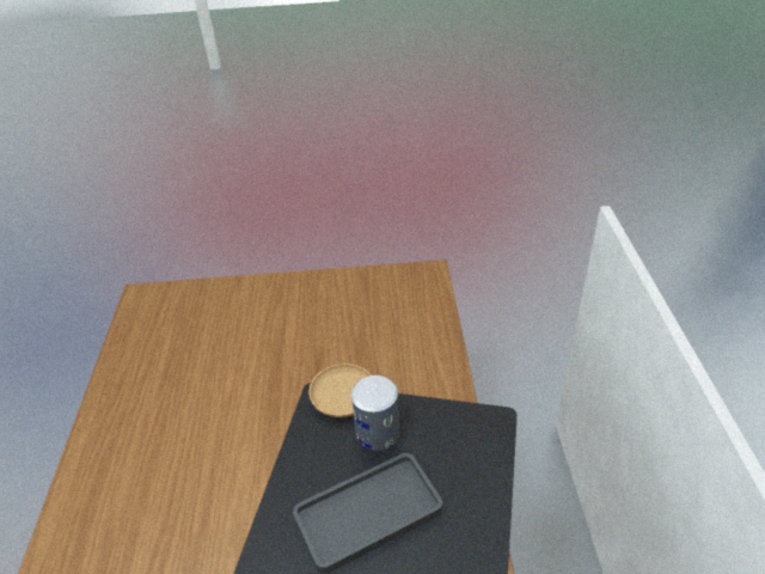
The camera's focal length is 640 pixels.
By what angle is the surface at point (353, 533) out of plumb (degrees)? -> 90°
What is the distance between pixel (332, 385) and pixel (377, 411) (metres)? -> 0.194 m
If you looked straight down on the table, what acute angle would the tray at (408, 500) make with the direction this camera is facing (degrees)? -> 65°
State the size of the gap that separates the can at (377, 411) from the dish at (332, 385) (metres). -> 0.010 m
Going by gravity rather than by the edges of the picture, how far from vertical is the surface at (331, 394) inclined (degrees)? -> 90°
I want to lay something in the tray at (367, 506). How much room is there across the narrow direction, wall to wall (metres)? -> 0.100 m
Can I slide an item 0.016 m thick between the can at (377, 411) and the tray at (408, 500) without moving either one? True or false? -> True
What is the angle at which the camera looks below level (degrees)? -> 41°
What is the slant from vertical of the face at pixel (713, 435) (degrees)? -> 0°
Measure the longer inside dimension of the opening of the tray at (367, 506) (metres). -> 0.195 m
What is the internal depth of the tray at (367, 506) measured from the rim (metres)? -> 0.013 m
